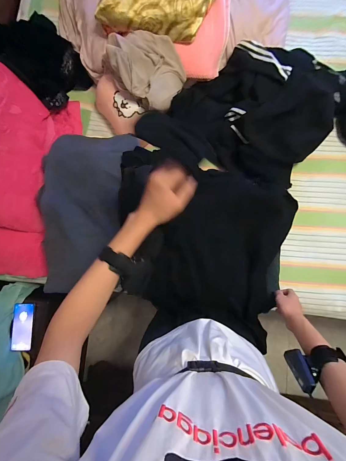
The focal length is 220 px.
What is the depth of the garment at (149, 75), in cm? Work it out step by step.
Edge pixels: (105, 71), (184, 71)
Physical span ≈ 26.5 cm
Span in pixels = 184 - 105 = 79 px
Depth = focal length × physical span / span in pixels = 220 × 26.5 / 79 = 73.8 cm
